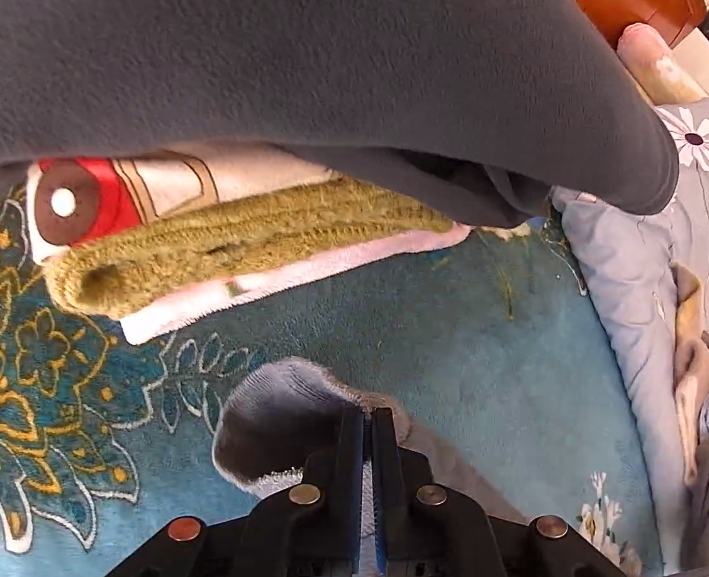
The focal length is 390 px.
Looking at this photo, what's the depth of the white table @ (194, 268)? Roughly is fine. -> I can't answer that: there isn't a white table in the photo.
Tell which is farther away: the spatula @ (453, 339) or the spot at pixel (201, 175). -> I'd need a view that shows the spatula, and this one doesn't.
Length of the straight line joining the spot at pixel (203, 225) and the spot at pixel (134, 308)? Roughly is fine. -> Around 5 centimeters, point to point.
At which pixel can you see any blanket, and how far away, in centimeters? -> (481, 351), 30 centimeters
